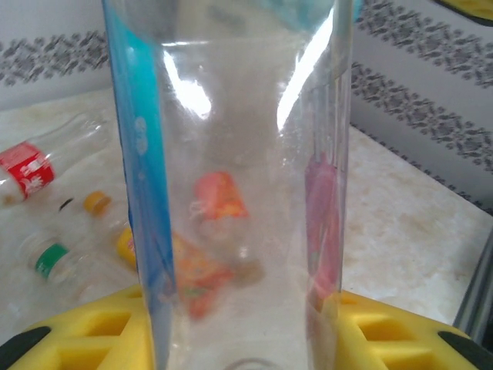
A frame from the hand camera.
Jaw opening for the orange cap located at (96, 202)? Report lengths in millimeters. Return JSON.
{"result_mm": 28}
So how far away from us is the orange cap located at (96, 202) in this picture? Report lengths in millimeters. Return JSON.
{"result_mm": 369}
